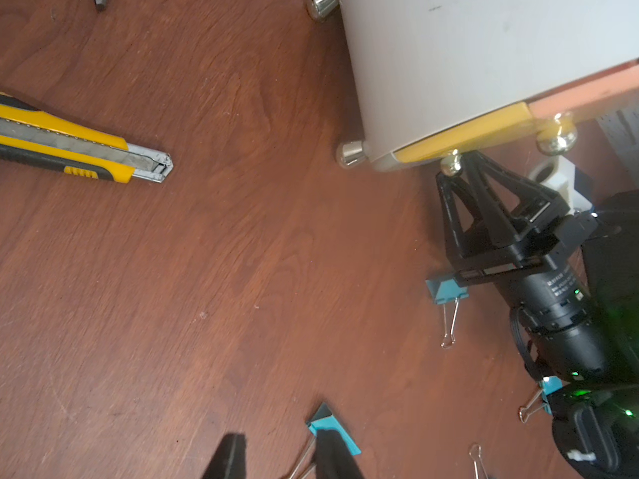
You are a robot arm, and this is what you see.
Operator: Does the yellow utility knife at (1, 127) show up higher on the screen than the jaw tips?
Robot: Yes.
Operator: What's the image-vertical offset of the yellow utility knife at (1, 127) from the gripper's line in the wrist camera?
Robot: Shift 5.9 cm up to line up.
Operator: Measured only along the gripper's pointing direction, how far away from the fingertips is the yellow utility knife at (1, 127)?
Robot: 14.5 cm forward.
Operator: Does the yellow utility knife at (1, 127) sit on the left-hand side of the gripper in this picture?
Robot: yes
